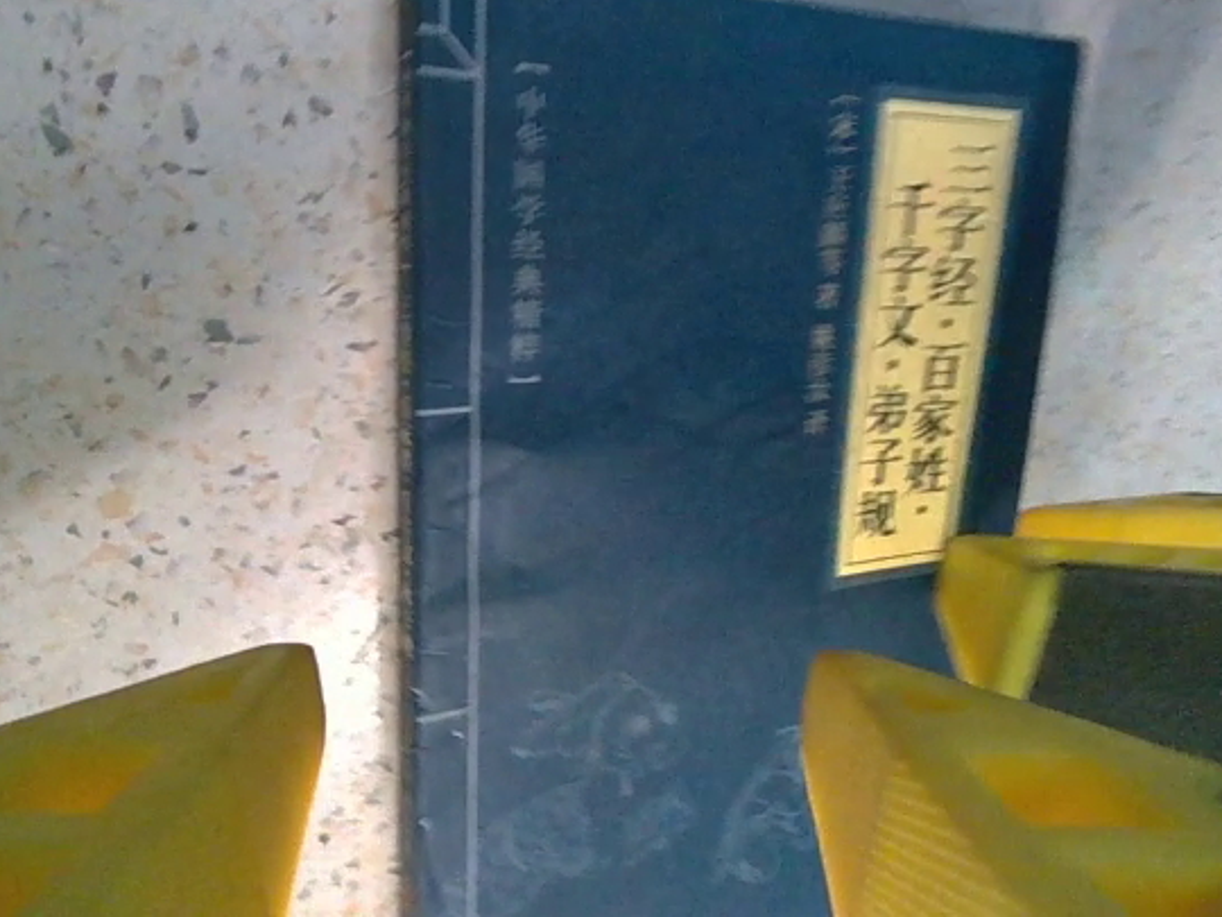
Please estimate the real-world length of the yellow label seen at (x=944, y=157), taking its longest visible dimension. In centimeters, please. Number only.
9.1
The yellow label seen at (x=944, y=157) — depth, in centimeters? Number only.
16.5
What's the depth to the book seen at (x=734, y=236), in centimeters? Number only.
15.0
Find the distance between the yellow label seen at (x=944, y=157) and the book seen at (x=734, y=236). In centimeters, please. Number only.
4.9
